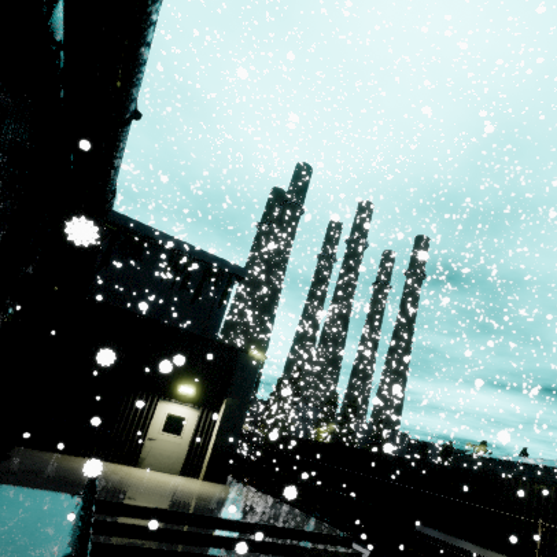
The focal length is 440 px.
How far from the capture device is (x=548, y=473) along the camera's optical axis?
40.8 m

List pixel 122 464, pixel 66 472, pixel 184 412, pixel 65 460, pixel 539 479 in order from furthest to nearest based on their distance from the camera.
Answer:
pixel 539 479 > pixel 184 412 > pixel 122 464 > pixel 65 460 > pixel 66 472

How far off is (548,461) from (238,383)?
47.2 metres

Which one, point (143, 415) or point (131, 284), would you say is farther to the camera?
point (131, 284)

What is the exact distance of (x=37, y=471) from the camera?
10.4 metres

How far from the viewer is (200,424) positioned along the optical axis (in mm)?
16256

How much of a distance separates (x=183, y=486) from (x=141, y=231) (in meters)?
22.5

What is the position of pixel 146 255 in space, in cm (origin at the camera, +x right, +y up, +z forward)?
(-926, 125, 3350)

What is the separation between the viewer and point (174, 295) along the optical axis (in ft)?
110

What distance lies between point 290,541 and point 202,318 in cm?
2504

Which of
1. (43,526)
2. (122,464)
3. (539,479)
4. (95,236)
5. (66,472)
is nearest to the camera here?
(95,236)

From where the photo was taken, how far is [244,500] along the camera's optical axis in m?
13.2

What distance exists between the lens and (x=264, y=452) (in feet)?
99.4

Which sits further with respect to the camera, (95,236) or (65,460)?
(65,460)

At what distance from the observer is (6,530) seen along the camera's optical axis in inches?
270

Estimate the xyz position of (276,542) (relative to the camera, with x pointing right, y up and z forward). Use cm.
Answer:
(-6, -610, 941)

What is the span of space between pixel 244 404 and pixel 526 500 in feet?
34.1

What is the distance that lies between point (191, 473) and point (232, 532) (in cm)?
671

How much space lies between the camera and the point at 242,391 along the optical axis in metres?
17.0

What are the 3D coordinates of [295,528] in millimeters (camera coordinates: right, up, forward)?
(412, -6249, 10156)

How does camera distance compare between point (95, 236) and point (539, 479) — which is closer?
point (95, 236)

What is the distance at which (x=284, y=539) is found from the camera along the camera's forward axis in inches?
389

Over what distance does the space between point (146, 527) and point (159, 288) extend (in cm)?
2576
